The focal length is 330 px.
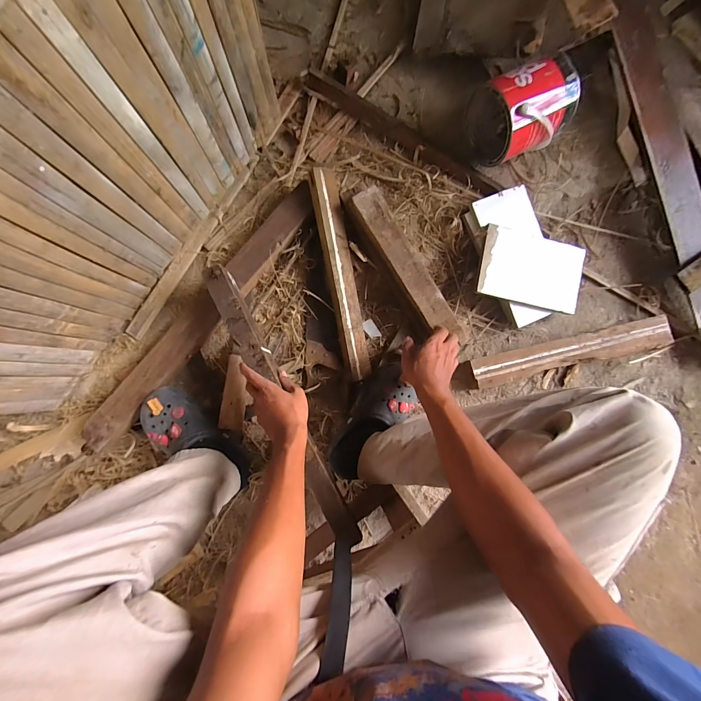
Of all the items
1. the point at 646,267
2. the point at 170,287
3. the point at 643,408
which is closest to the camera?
the point at 643,408

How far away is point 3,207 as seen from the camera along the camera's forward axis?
0.384 meters

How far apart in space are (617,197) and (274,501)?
978 mm

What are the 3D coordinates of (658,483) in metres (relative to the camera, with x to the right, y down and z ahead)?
(0.350, 0.152, 0.375)

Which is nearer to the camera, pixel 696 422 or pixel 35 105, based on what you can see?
pixel 35 105

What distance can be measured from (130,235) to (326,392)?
45.5 centimetres

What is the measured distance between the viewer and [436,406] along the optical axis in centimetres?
47.9

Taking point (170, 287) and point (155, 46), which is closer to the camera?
point (155, 46)

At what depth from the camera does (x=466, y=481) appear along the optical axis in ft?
1.321

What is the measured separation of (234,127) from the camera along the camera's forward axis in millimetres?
619

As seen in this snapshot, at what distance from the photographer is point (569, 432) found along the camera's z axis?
1.345 feet

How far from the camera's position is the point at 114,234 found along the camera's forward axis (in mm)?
533

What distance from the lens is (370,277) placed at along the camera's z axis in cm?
71.2

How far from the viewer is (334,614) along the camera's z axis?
343 mm

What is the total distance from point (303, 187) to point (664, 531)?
106.3 centimetres

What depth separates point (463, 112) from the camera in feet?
2.510

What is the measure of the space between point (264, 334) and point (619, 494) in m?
0.633

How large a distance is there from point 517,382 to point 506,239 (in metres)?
0.310

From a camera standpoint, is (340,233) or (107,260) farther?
(340,233)

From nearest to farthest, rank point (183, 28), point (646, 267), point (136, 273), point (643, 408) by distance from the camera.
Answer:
point (643, 408) < point (183, 28) < point (136, 273) < point (646, 267)

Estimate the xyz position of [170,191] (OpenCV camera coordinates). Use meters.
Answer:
(-0.316, -0.280, 0.579)

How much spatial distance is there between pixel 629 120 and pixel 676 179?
0.164m

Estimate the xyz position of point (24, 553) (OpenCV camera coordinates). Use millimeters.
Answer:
(-288, 179, 291)
